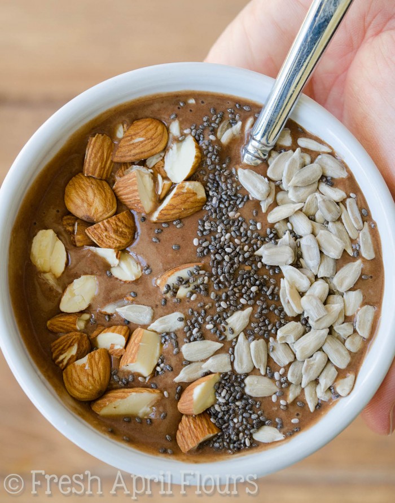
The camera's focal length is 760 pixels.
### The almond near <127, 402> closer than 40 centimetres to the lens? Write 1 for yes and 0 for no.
1

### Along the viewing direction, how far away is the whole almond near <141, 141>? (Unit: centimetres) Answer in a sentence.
The estimated depth of the whole almond near <141, 141> from the camera is 22.3 centimetres.

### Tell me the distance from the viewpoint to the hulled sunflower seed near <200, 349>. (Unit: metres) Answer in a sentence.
The camera is separated from the hulled sunflower seed near <200, 349> by 0.224 metres.

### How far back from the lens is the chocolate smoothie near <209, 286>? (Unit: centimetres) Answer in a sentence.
The estimated depth of the chocolate smoothie near <209, 286> from the camera is 22.5 centimetres.

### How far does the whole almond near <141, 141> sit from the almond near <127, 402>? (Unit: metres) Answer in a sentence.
In the real scene, the almond near <127, 402> and the whole almond near <141, 141> are separated by 0.077 metres, point to point.

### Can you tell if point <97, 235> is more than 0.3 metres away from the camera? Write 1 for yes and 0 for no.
0

